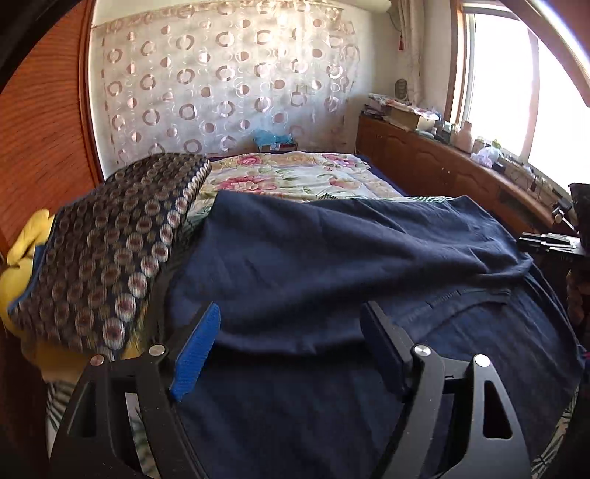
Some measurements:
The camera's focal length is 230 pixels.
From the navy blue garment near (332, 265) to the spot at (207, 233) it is 12.5 cm.
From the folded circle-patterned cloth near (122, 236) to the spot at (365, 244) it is 21.8 cm.
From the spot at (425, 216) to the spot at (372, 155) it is 183.0 cm.
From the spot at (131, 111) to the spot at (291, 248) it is 197.6 cm.
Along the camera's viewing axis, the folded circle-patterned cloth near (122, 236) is 14.2 cm out.
